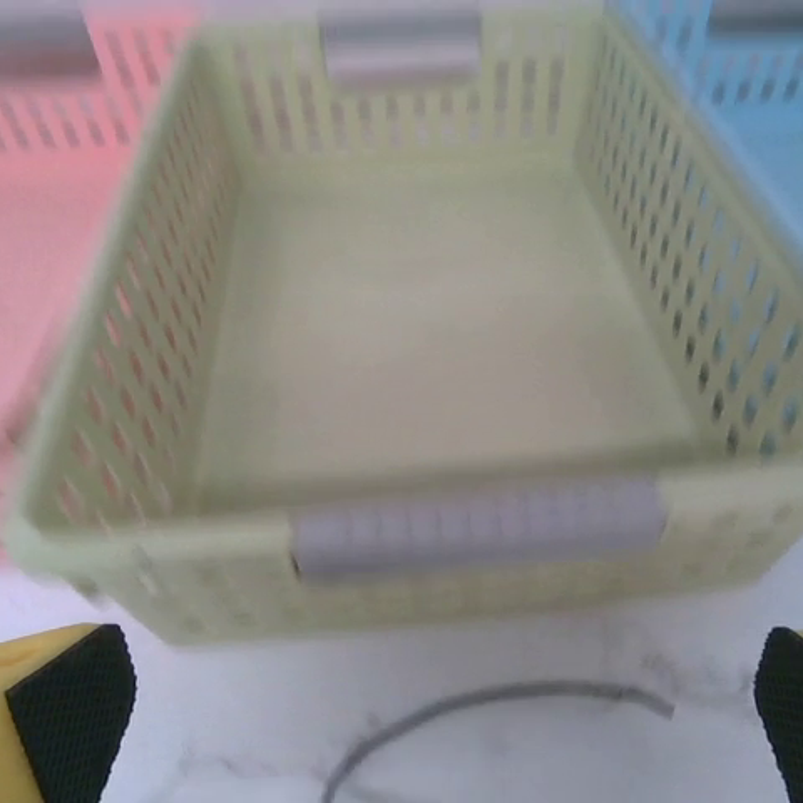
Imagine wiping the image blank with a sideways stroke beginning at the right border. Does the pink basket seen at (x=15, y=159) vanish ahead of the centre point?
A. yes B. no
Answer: B. no
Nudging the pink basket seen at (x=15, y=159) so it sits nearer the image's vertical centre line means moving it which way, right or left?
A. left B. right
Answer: B. right
